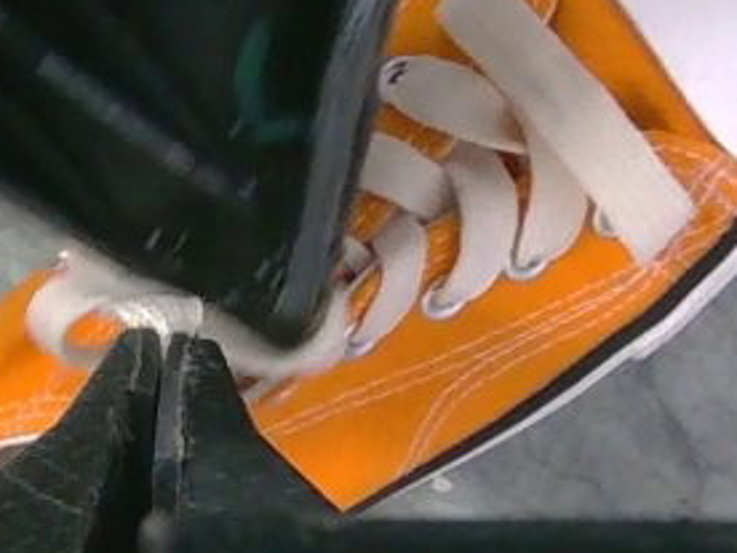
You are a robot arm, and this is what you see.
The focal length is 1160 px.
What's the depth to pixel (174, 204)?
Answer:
About 15.0 cm
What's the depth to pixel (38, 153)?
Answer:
About 14.4 cm
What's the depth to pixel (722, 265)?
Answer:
About 21.9 cm
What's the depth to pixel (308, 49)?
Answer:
About 12.5 cm
